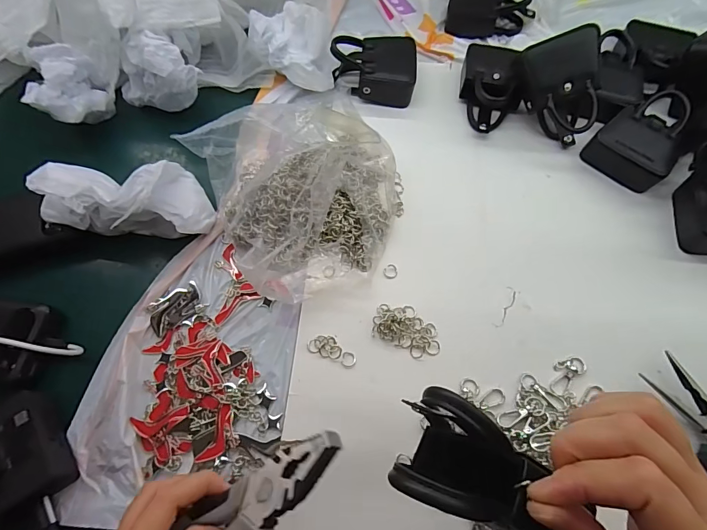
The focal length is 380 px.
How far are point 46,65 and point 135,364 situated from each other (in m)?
0.324

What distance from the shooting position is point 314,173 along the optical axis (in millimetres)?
371

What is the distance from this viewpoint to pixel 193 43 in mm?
461

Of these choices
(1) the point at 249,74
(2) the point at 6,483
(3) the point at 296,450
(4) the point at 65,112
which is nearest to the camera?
(3) the point at 296,450

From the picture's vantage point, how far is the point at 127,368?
32.5 cm

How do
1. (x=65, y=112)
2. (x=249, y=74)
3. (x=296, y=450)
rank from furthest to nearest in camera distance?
(x=249, y=74), (x=65, y=112), (x=296, y=450)

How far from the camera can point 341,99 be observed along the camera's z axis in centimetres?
44.6

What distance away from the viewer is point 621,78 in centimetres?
41.6

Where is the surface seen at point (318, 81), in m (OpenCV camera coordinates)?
(-0.039, -0.207, 0.431)

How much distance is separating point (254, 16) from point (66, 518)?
51.2cm

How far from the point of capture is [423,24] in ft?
1.642

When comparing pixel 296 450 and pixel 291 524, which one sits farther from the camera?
pixel 291 524

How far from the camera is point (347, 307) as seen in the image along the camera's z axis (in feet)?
1.149

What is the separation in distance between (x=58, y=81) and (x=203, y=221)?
227 millimetres

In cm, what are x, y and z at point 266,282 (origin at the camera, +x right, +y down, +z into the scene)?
(-7.4, 1.5, 32.3)

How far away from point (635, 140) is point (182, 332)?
0.474 m

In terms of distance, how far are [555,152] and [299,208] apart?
28.9 cm

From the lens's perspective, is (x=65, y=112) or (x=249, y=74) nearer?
(x=65, y=112)

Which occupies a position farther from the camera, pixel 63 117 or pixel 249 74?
pixel 249 74

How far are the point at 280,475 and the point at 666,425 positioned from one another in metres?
0.189

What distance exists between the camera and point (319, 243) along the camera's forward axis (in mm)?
372

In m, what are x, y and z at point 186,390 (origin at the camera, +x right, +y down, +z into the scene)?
(-0.142, 0.106, 0.325)

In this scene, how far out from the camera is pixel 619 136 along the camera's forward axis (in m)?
0.384
